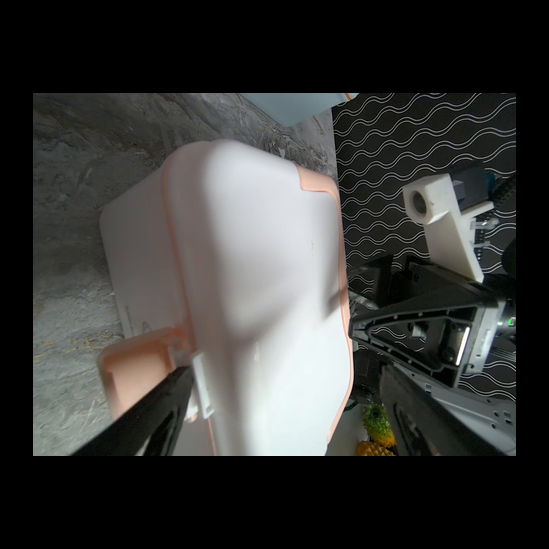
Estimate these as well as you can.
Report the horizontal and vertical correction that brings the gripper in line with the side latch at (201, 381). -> 4 centimeters left and 0 centimeters down to line up with the side latch at (201, 381).
